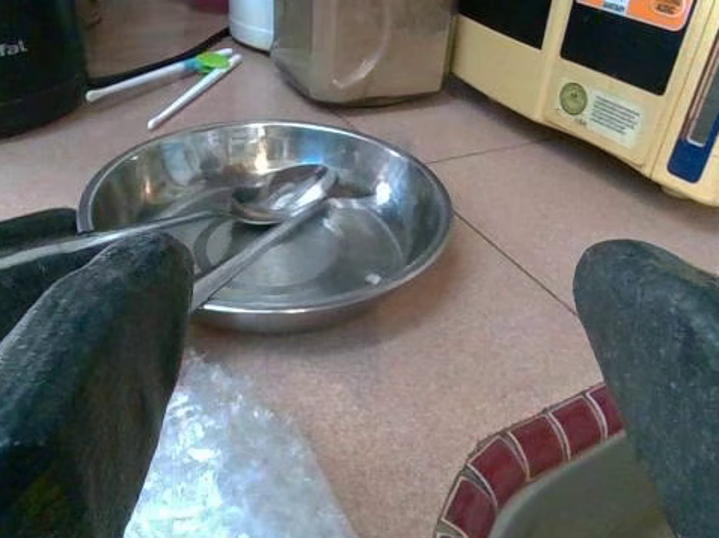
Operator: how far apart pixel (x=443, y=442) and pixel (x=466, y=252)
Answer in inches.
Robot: 4.6 in
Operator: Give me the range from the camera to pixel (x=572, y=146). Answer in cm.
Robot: 41.1 cm
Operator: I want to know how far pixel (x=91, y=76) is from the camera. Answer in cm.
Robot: 45.9 cm
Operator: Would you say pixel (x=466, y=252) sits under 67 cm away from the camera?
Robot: yes
